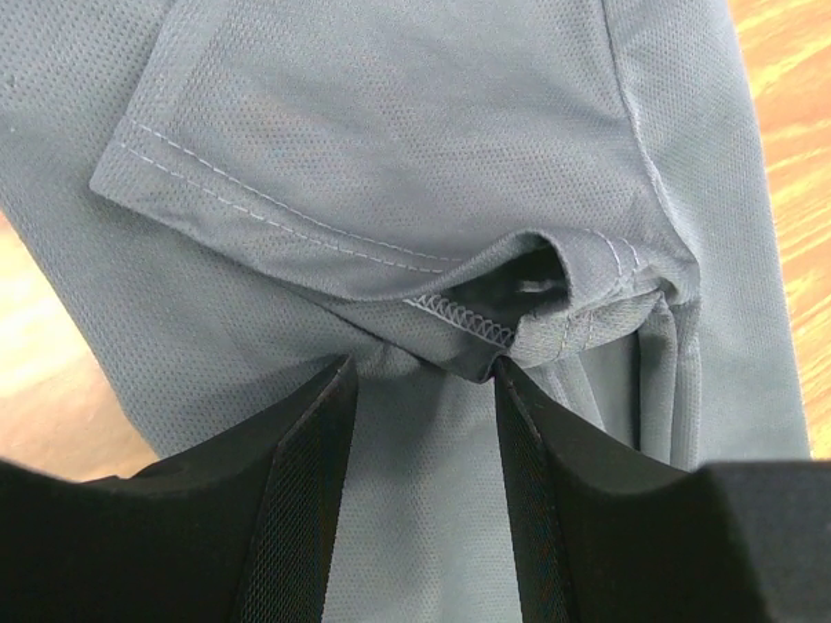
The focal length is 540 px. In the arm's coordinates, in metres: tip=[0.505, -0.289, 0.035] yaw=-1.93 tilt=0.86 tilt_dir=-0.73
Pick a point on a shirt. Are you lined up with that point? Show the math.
Shirt: at (414, 127)
Spot straight below the gripper: (418, 365)
Gap right in the picture ≈ -0.002 m
Gap up in the picture ≈ 0.064 m
Picture right, in the arm's axes = (cos(yaw), sin(yaw)) = (cos(-1.93), sin(-1.93)) = (-0.352, -0.936)
Picture up, in the arm's axes = (-sin(yaw), cos(yaw)) = (0.936, -0.352)
Move = gap right * picture right + gap up * picture up = -0.002 * (-0.352, -0.936) + 0.064 * (0.936, -0.352) = (0.061, -0.021) m
Goal = tip + move = (0.505, -0.289) + (0.061, -0.021) = (0.566, -0.310) m
Length of the move = sqrt(0.061^2 + (-0.021)^2) = 0.065 m
Lined up (within 0.02 m)? 0.065 >= 0.02, so no
